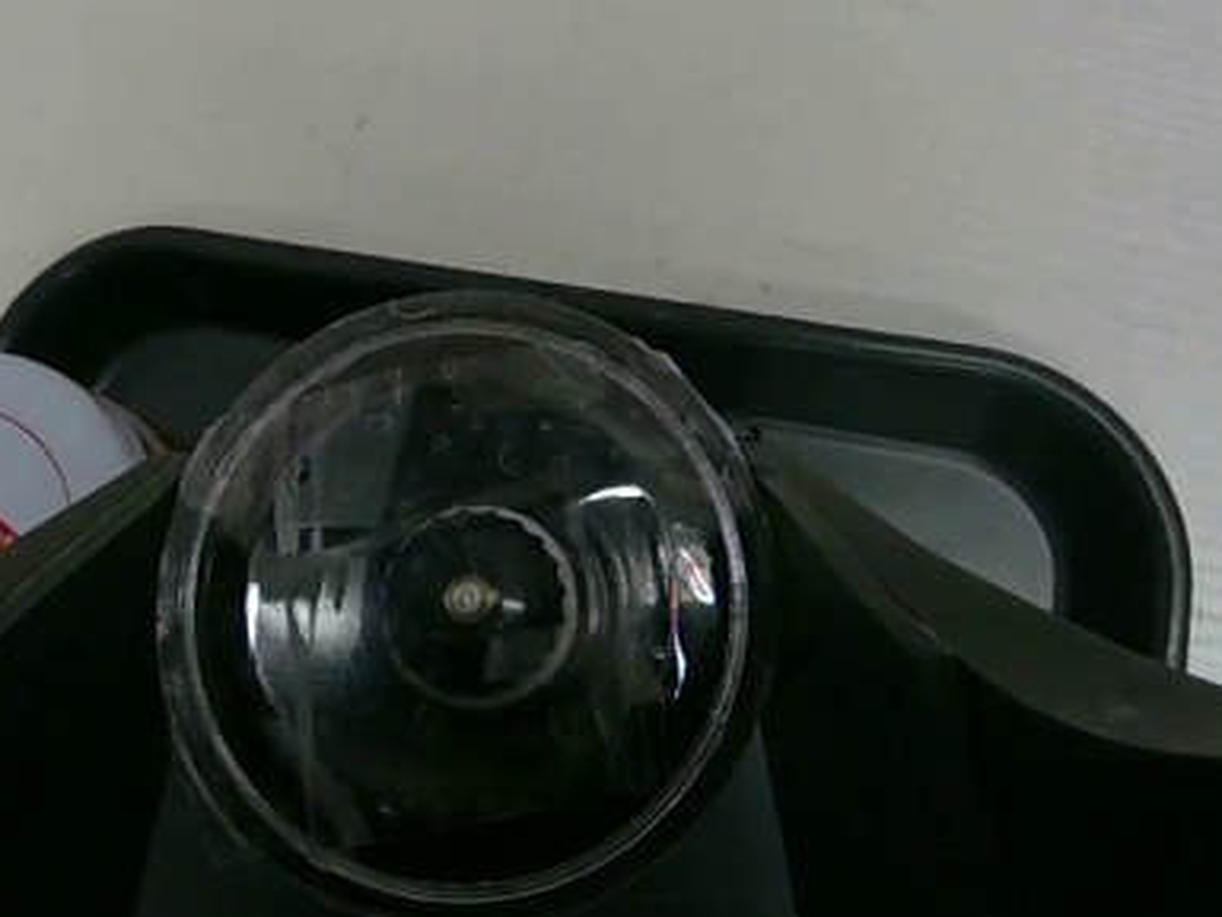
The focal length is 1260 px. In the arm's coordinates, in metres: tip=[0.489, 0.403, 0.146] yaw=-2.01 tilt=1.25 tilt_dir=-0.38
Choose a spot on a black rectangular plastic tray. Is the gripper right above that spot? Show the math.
Black rectangular plastic tray: at (972, 447)
Going straight down, the gripper lands at: (466, 476)
Gap right in the image ≈ 0.076 m
Gap up in the image ≈ 0.028 m
Image right, in the arm's axes = (cos(yaw), sin(yaw)) = (cos(-2.01), sin(-2.01)) = (-0.425, -0.905)
Image up, in the arm's axes = (-sin(yaw), cos(yaw)) = (0.905, -0.425)
Move = gap right · image right + gap up · image up = 0.076 · (-0.425, -0.905) + 0.028 · (0.905, -0.425) = (-0.007, -0.081) m
Target = tip + move = (0.489, 0.403) + (-0.007, -0.081) = (0.482, 0.322) m
Distance to move = √((-0.007)² + (-0.081)²) = 0.081 m
Lined up (within 0.02 m)? 0.081 ≥ 0.02, so no
